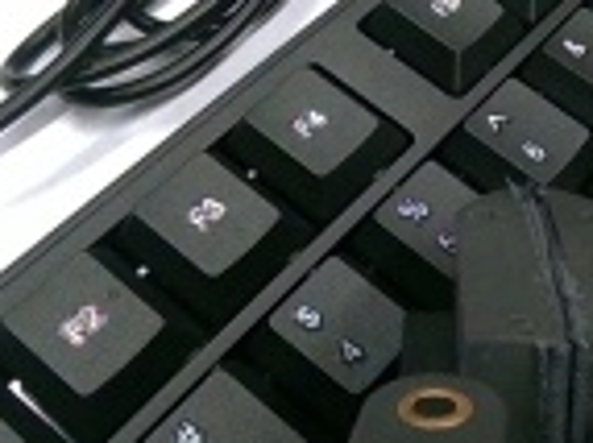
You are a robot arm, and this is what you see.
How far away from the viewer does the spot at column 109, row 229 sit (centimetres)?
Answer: Approximately 11.7 centimetres.
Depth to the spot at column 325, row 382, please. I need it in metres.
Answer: The camera is 0.105 metres from the spot at column 325, row 382.
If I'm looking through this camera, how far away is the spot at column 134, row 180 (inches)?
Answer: 4.8 inches or so.
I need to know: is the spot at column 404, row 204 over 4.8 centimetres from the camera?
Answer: Yes.
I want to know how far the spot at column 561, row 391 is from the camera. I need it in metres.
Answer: I'd say 0.073 metres.
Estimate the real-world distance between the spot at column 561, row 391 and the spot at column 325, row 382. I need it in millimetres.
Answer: Roughly 37 millimetres in a straight line.
